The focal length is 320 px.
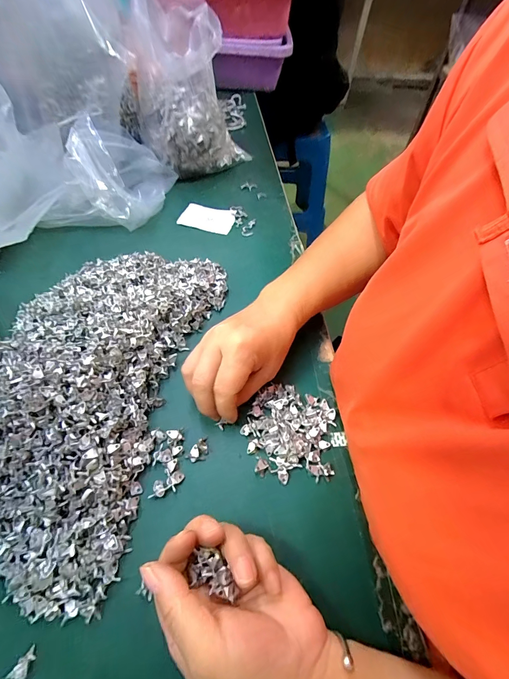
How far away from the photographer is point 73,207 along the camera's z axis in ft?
1.420

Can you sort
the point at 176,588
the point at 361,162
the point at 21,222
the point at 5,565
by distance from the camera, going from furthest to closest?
1. the point at 361,162
2. the point at 21,222
3. the point at 5,565
4. the point at 176,588

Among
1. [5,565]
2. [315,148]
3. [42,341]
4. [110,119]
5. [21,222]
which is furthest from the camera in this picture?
[315,148]

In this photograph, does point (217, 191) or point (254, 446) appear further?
point (217, 191)

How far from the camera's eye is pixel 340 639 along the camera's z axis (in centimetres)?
19.0

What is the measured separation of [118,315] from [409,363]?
25.7 cm

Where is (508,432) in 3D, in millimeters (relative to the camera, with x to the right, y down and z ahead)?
(105, 39, 133)

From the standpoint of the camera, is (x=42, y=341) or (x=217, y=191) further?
(x=217, y=191)

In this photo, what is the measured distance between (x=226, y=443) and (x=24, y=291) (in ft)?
1.024

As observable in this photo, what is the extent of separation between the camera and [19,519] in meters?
0.235

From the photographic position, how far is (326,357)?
13.52 inches

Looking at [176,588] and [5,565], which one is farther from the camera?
[5,565]

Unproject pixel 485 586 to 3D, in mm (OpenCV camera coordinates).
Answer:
(94, 101, 130)

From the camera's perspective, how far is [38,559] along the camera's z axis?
0.216m

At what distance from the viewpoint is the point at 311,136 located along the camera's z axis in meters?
1.122

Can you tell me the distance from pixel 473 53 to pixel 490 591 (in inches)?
10.58

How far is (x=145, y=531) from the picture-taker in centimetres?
24.6

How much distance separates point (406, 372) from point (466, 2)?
1.566 m

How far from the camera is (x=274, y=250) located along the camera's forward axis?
0.436 meters

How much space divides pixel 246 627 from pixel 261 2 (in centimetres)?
83.1

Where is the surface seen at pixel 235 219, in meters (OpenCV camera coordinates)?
(-0.028, -0.175, 0.466)

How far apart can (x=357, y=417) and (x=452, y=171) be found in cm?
16.4

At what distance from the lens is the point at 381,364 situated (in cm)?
21.4
